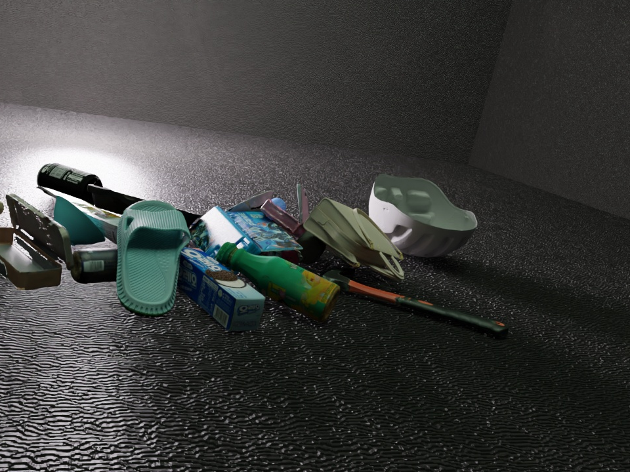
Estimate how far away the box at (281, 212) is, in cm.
132.5
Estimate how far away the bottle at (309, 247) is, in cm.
128.9
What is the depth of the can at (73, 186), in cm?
140.2
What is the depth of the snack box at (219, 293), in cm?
97.0
